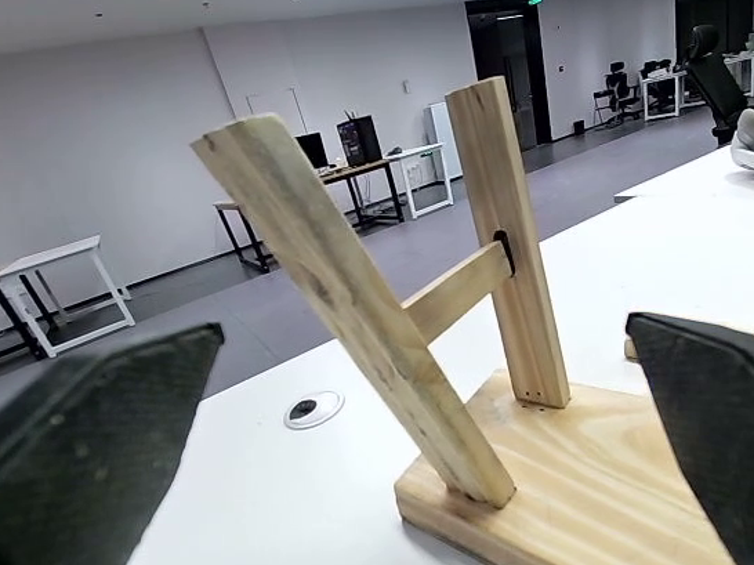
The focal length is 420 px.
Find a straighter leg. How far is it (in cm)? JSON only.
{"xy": [514, 236], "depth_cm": 23.4}
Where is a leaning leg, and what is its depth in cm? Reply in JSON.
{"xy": [351, 304], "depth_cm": 16.4}
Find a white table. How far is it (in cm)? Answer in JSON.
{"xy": [254, 527], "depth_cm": 27.9}
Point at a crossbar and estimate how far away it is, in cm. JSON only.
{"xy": [455, 289], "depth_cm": 21.0}
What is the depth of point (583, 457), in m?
0.236
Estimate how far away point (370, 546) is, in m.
0.247
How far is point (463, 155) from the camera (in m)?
0.230
